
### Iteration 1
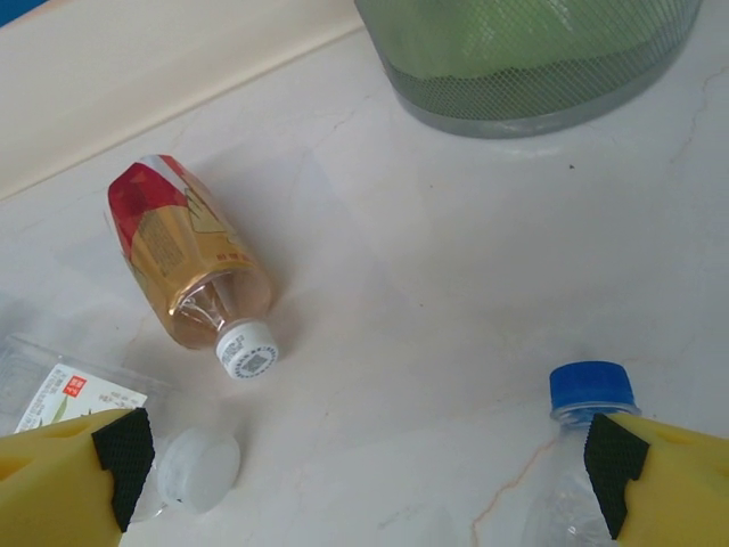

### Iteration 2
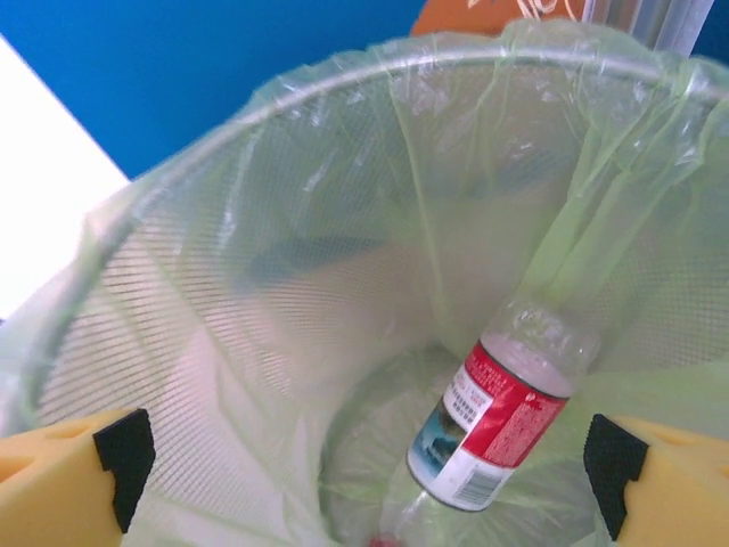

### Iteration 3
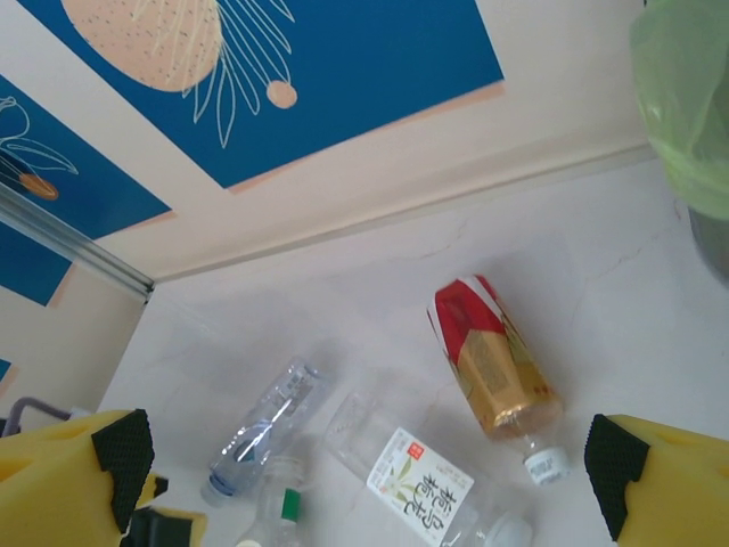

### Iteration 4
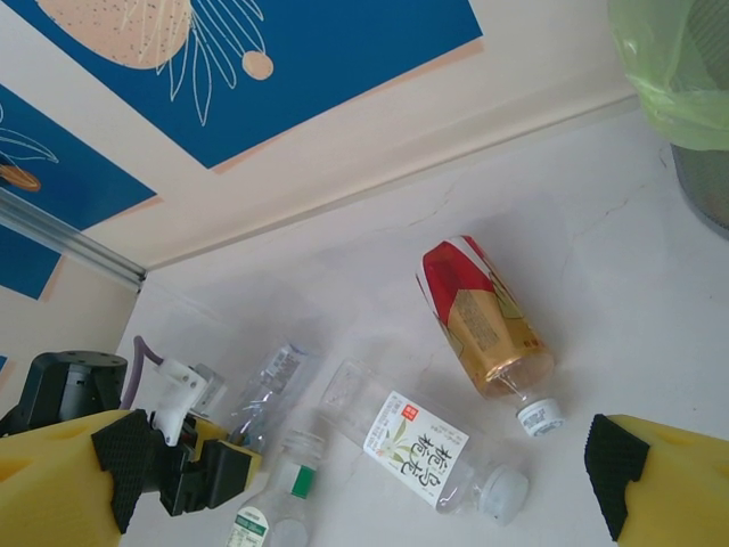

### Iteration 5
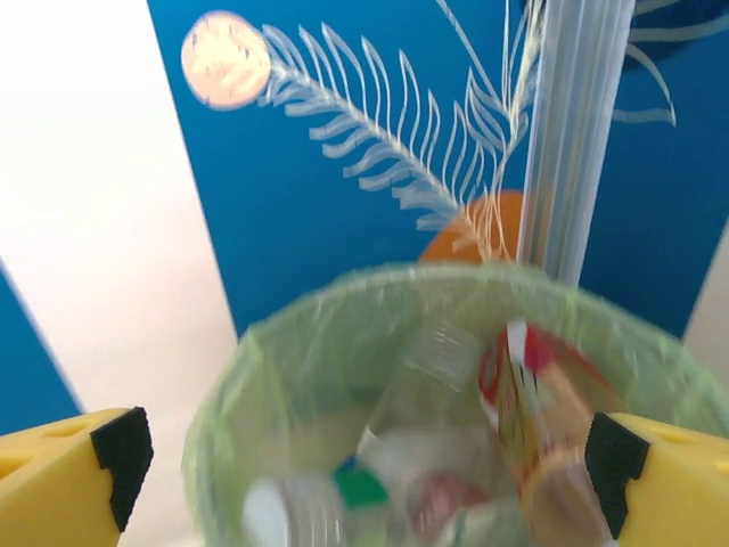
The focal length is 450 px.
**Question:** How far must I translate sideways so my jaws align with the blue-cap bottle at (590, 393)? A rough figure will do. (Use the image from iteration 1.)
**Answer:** Right 85 mm.

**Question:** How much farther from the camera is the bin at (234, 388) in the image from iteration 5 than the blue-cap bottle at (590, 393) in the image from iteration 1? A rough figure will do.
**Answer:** 75 mm.

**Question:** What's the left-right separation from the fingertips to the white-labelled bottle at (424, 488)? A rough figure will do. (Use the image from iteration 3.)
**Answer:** Right 46 mm.

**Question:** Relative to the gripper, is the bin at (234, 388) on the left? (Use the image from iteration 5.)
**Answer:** Yes.

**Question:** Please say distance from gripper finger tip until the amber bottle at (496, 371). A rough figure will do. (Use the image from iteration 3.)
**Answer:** Around 287 mm.

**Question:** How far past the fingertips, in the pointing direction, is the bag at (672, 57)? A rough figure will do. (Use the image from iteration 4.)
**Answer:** Around 178 mm.

